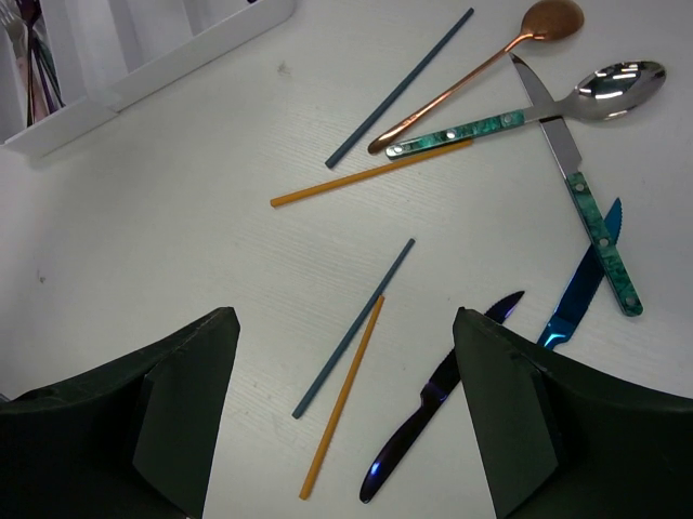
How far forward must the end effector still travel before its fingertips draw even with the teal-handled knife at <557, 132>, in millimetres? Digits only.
218

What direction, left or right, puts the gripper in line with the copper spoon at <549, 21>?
right

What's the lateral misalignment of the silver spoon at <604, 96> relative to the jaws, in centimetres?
right by 19.4

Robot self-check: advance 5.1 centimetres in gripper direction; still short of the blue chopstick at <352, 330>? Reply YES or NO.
YES

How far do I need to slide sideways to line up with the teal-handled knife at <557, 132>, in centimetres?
right by 17.0

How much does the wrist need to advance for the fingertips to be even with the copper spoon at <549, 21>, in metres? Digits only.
0.289

